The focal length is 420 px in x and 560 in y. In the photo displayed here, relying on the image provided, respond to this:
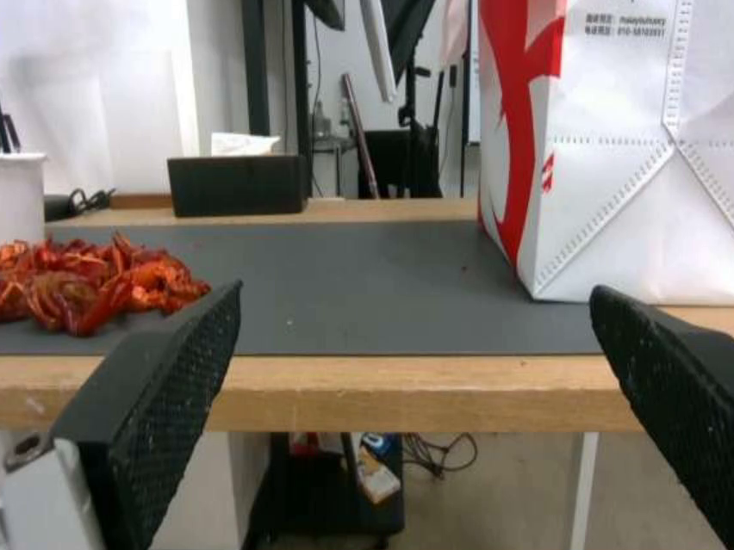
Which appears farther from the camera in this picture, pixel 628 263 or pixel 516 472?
pixel 516 472

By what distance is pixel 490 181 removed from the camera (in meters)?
0.425

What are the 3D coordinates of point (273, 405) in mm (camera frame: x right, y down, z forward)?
(-53, 56, 239)

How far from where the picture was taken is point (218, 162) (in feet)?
2.384

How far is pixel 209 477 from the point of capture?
1119 millimetres

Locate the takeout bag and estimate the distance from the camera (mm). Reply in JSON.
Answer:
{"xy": [654, 180], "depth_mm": 292}

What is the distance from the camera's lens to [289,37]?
1350 mm

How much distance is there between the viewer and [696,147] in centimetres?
28.5

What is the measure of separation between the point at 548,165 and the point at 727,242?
135 millimetres

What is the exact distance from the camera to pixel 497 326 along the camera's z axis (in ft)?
0.943

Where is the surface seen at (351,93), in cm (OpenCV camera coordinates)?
(-10.2, -88.3, 273.4)

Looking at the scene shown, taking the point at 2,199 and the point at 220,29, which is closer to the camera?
the point at 2,199

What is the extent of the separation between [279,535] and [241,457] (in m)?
0.236

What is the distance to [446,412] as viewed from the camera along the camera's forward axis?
0.750 ft

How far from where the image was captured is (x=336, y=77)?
282.6 centimetres

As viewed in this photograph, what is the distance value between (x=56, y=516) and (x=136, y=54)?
0.947m

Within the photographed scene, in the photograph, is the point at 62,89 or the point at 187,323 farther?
the point at 62,89

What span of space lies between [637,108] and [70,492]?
0.340m
